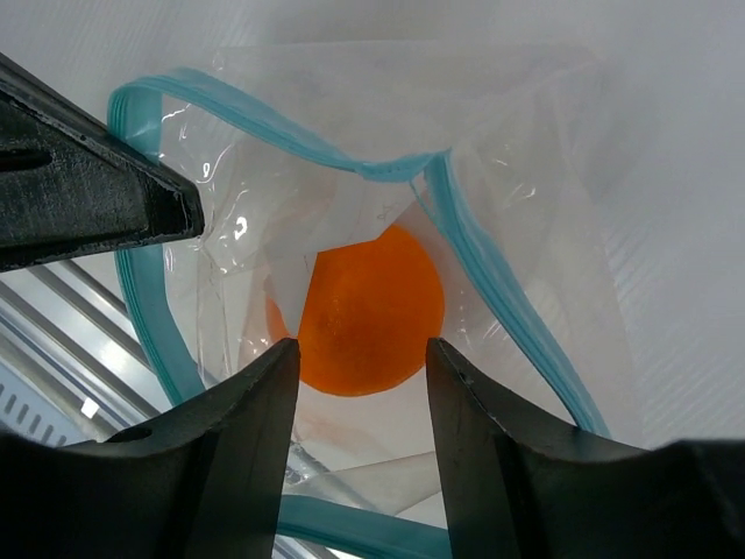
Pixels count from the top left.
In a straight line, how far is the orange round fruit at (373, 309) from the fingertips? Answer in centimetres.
4.1 centimetres
